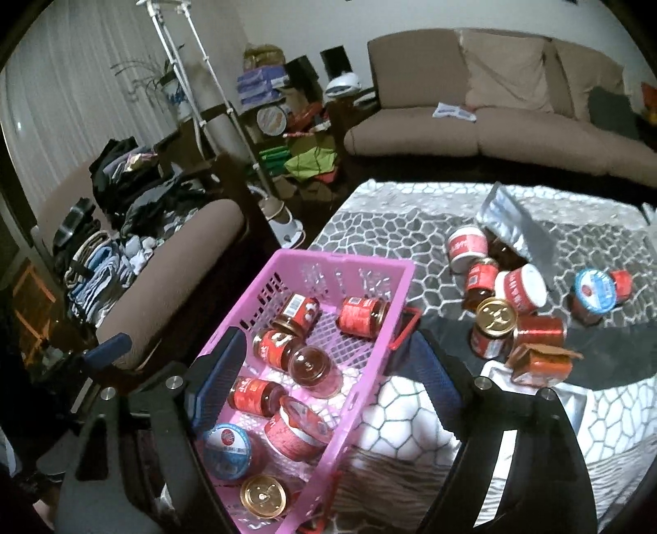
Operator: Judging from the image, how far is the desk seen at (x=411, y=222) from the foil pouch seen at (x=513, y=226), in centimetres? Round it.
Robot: I'd say 21 cm.
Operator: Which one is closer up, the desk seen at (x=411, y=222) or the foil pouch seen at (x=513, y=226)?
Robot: It looks like the foil pouch is nearer.
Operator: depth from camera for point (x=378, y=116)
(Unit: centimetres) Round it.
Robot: The camera is 122 cm from point (x=378, y=116).
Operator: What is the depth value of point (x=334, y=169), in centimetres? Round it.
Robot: 133 cm or so.
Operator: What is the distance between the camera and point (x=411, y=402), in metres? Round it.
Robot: It's roughly 0.24 m from the lens.
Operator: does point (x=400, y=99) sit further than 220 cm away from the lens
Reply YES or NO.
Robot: NO
